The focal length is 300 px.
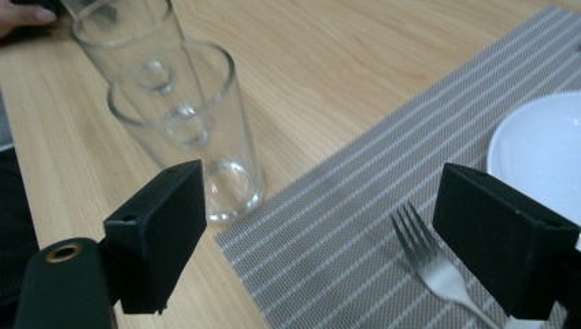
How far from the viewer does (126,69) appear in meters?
0.182

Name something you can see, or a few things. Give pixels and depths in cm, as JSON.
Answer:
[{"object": "fork", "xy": [430, 265], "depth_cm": 18.6}]

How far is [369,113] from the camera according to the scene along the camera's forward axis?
0.877 feet

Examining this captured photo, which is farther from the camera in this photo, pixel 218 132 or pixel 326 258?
pixel 326 258

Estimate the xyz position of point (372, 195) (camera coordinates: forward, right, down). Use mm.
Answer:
(220, 61, 22)

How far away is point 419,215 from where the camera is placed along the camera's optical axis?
208 mm

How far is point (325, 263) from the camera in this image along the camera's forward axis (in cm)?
19.5

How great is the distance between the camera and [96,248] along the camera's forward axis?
0.061 metres

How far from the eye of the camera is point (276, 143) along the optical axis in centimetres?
25.6

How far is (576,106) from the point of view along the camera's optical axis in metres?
0.236

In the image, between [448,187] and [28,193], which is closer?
[448,187]

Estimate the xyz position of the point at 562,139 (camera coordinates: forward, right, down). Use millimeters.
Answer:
(228, 211, -20)

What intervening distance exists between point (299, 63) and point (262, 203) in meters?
0.168

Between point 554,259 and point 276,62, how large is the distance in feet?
0.975

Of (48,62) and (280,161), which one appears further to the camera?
(48,62)

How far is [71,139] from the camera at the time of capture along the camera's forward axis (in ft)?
0.915

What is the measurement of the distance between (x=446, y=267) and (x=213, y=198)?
0.506ft
